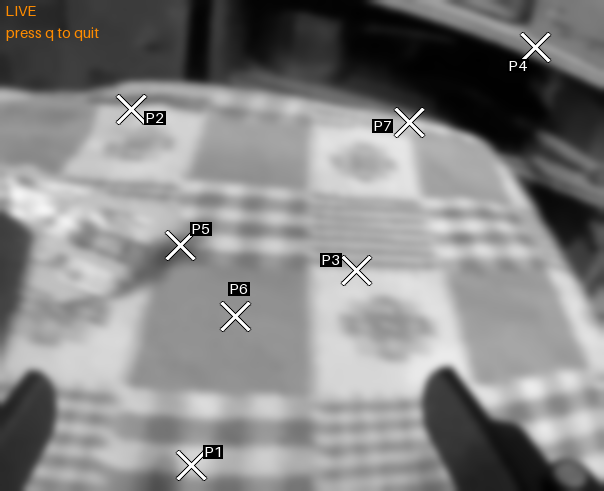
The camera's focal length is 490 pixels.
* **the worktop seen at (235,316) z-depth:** 23cm
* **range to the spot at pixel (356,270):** 27cm
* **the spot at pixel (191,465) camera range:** 17cm
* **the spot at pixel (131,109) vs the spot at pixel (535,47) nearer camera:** the spot at pixel (131,109)
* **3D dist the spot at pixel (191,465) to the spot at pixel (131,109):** 26cm
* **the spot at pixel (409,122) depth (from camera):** 40cm
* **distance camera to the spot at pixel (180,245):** 26cm
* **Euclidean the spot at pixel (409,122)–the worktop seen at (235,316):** 25cm
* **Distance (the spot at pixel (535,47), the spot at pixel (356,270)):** 51cm
